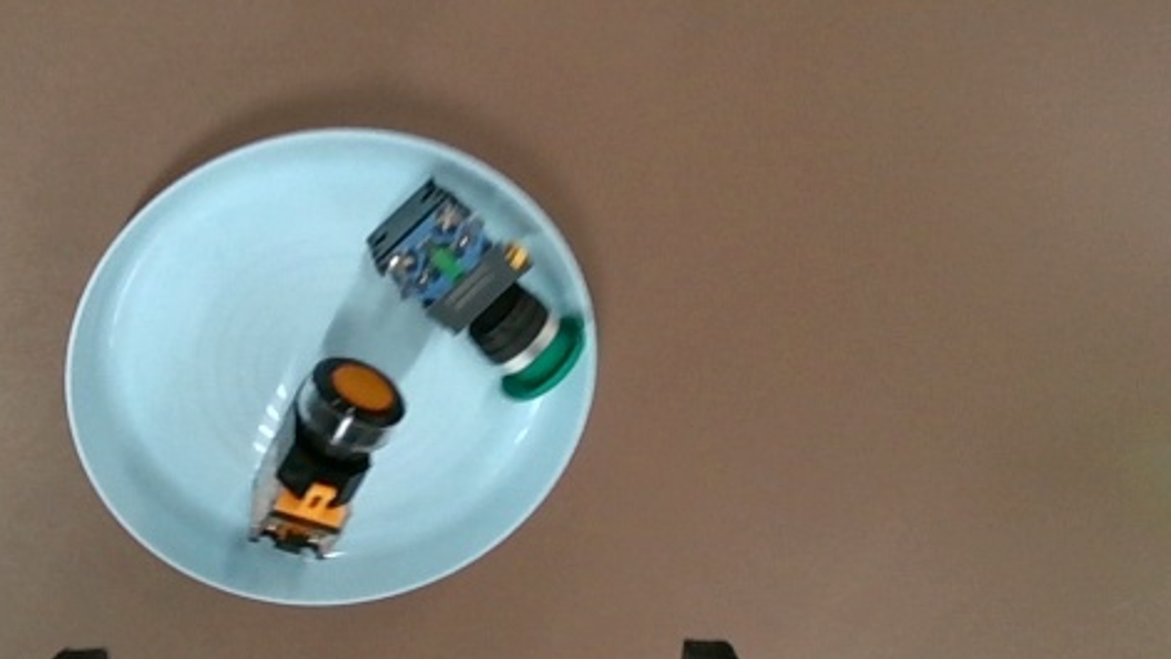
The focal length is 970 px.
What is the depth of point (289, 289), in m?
0.34
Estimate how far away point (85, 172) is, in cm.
31.5
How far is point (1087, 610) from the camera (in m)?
0.49
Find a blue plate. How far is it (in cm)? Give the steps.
Location: (237, 282)
Edge pixels: (68, 366), (595, 366)
Span in the image = 595 - 68 = 527 px
Actual span ≈ 18.3 cm
Depth = focal length · actual span / span in the image = 970 · 18.3 / 527 = 33.7 cm
